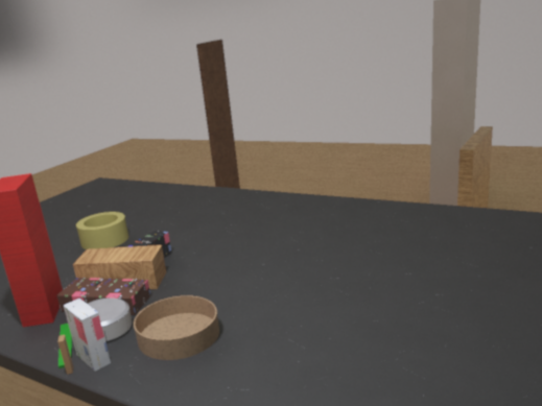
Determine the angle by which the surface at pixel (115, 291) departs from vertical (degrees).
89

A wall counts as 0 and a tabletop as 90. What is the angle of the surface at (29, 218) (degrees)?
1

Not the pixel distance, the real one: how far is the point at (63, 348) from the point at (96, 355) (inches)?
1.8

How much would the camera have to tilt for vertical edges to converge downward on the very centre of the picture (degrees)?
71

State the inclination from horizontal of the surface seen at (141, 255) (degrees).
1

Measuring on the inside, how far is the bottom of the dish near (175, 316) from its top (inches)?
1.2

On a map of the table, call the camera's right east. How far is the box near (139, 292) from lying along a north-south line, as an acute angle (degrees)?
76

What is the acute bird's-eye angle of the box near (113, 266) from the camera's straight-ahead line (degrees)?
84

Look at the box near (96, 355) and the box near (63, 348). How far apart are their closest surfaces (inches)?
0.6

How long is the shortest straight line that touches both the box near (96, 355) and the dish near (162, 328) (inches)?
1.8

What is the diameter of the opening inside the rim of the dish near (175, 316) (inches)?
4.7

